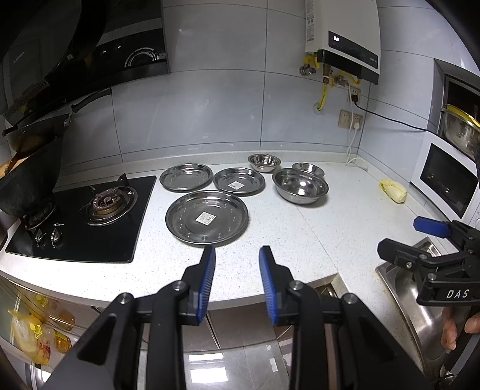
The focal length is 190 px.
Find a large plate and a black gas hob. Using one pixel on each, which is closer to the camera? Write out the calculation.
Large plate: pixel (212, 215), depth ≈ 46.0 cm
Black gas hob: pixel (94, 224), depth ≈ 39.0 cm
Compare the depths: 39.0 < 46.0
Answer: black gas hob
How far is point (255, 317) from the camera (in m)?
0.424
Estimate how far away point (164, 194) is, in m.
0.537
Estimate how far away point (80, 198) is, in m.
0.494
